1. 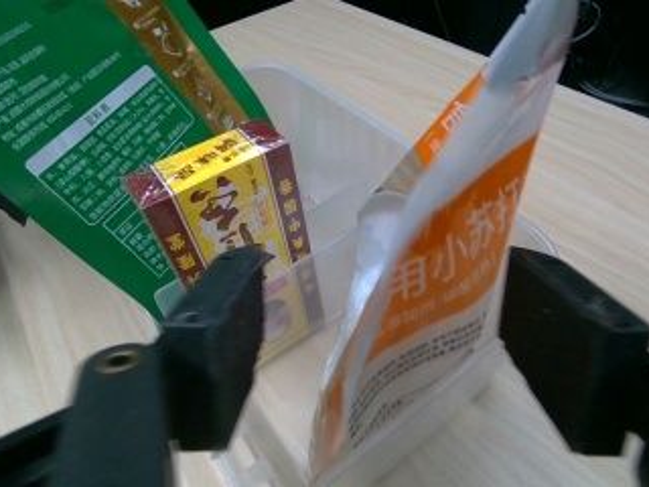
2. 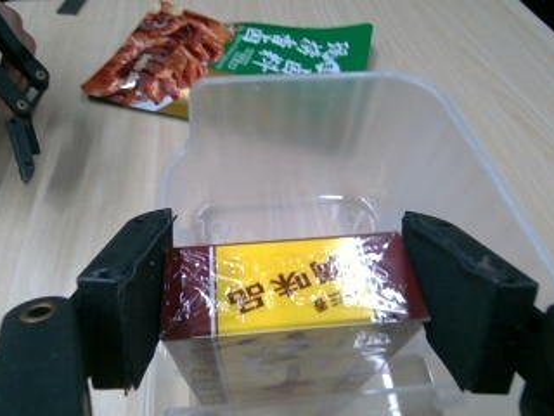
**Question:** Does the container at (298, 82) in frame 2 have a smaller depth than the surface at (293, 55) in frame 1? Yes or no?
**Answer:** yes

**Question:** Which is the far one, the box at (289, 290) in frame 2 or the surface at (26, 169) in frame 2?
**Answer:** the surface at (26, 169) in frame 2

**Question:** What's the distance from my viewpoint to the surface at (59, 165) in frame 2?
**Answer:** 26.5cm

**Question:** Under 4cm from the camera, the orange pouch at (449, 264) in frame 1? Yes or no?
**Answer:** no

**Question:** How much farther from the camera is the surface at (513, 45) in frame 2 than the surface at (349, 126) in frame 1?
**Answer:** 15.4cm

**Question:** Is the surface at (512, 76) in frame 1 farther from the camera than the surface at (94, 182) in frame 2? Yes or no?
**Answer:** no

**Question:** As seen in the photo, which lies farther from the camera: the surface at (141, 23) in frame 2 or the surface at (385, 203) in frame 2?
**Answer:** the surface at (141, 23) in frame 2

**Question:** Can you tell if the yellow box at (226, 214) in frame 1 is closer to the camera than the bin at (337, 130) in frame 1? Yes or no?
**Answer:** yes

